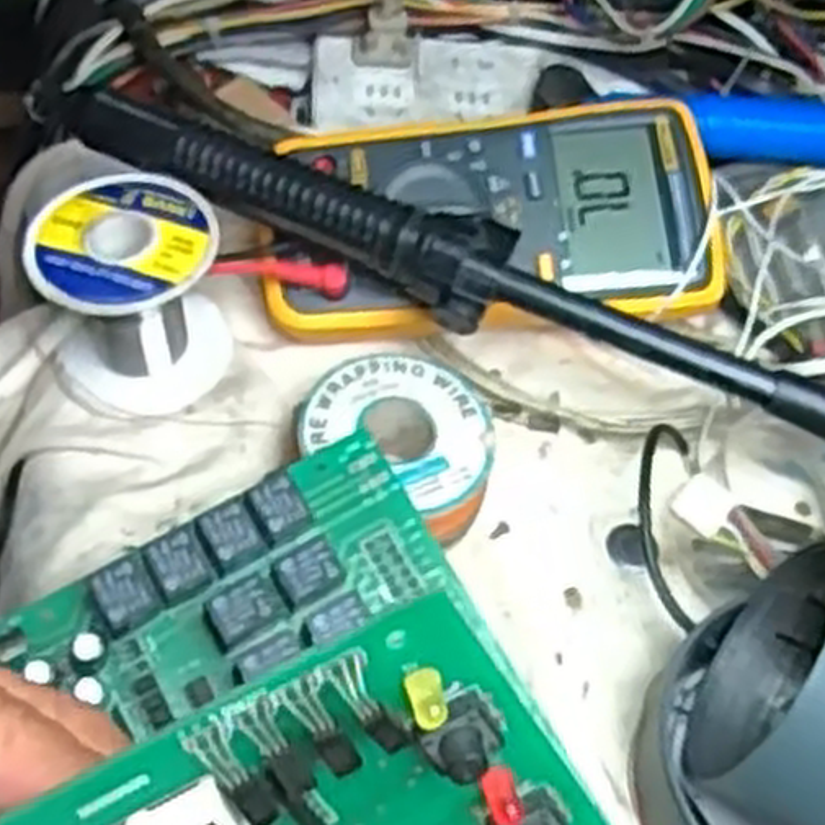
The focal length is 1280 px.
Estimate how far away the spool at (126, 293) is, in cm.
46.6
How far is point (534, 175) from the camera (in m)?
0.484
